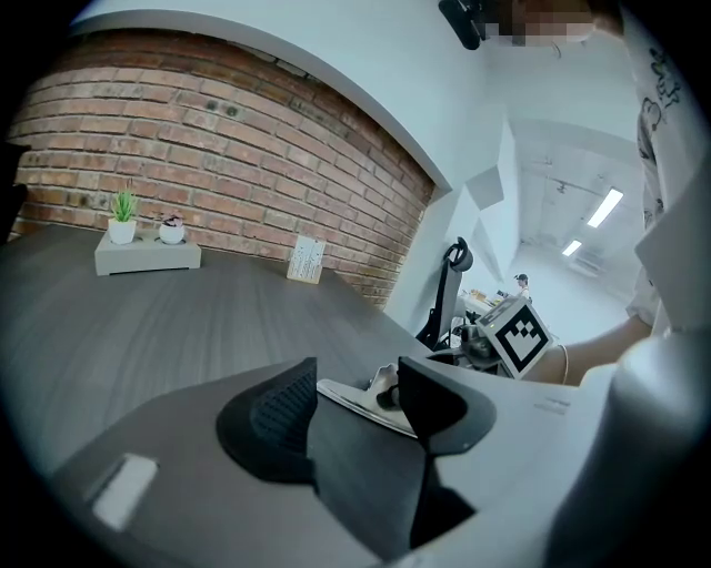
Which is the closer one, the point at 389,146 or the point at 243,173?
the point at 243,173

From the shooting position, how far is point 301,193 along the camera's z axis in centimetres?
55.0

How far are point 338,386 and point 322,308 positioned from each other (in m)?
0.222

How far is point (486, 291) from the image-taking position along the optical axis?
324.9 cm

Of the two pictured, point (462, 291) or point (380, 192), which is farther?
point (462, 291)

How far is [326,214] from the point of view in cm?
63.9

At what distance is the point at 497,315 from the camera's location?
0.157m

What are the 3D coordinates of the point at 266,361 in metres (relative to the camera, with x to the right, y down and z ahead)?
(-0.124, 0.109, 0.197)

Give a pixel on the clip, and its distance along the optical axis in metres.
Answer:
(358, 396), 0.192 metres

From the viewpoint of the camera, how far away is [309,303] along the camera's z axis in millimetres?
397

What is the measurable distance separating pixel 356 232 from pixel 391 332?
506 mm

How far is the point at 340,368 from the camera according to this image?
240mm

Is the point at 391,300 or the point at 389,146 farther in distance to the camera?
the point at 391,300

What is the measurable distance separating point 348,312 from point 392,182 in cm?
68.4

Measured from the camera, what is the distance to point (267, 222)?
52.5cm

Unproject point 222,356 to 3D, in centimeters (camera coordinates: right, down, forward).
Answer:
(-17.2, 9.7, 16.9)

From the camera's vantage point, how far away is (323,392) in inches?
7.35

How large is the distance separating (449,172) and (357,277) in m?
0.787
